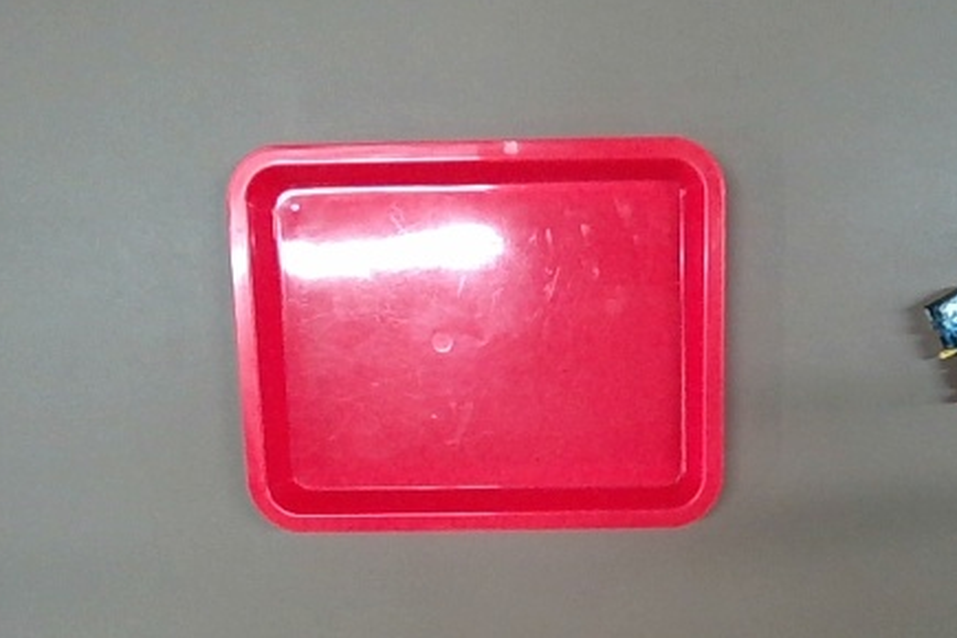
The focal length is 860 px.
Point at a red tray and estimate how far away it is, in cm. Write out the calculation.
Location: (478, 335)
Endpoints: (238, 339), (724, 331)
Size in pixels = √((724 - 238)² + (339 - 331)²) = 486 px
Real size ≈ 33.4 cm
Depth = focal length × real size / size in pixels = 860 × 33.4 / 486 = 59.1 cm
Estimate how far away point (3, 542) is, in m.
0.635
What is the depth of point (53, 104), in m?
0.584
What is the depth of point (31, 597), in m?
0.641
